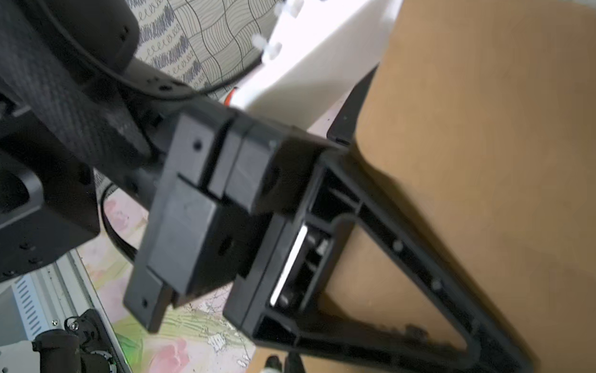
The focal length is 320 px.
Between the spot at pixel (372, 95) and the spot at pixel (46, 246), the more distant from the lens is the spot at pixel (46, 246).
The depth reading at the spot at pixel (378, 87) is 8.4 centimetres.
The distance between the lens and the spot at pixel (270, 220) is 10.2 centimetres.
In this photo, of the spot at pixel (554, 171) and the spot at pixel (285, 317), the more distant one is the spot at pixel (285, 317).
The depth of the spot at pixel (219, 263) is 9.0 centimetres.
